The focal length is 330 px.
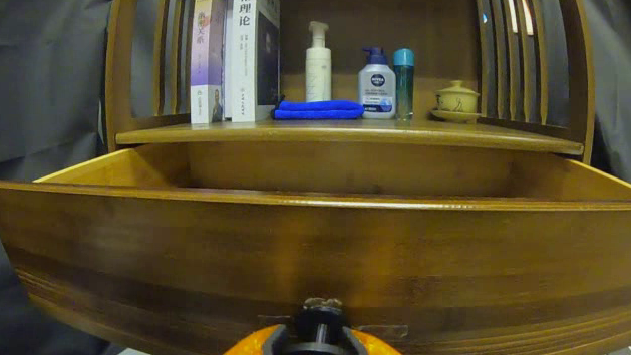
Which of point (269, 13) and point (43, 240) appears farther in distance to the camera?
point (269, 13)

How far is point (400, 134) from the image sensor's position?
305 mm

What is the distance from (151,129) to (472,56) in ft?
2.01

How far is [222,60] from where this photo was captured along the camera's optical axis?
0.48 m

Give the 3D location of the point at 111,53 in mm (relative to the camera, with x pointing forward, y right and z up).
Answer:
(318, -246, 178)

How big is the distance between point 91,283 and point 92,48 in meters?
0.92

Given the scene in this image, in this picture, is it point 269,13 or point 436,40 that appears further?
point 436,40

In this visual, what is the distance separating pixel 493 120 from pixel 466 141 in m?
0.29

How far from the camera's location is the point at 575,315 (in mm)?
141

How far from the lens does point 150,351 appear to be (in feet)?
0.58

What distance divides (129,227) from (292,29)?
61.3 cm

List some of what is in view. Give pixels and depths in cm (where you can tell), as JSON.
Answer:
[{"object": "lidded cup", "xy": [457, 100], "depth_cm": 51.2}, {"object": "drawer", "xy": [349, 266], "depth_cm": 14.3}, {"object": "blue cloth", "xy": [318, 107], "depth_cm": 49.7}, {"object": "dark knob", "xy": [318, 342]}]

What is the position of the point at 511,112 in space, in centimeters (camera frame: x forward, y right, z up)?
(45.3, 31.2, 12.5)

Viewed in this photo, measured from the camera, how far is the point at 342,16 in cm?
61.0

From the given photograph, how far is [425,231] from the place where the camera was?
13.6cm

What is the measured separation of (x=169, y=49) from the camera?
1.517 ft

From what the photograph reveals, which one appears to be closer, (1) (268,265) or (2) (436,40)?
(1) (268,265)

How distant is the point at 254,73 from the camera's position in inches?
17.56
